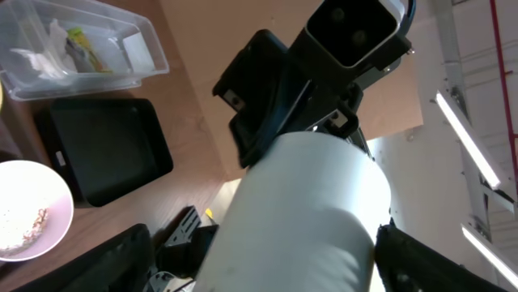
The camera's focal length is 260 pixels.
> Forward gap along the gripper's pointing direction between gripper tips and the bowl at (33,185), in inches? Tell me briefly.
8.7 inches or so.
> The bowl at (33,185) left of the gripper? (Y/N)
Y.
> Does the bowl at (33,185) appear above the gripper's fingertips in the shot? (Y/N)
Y.
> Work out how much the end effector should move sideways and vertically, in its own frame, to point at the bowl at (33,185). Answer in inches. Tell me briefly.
It's 12.1 inches to the left and 5.1 inches down.
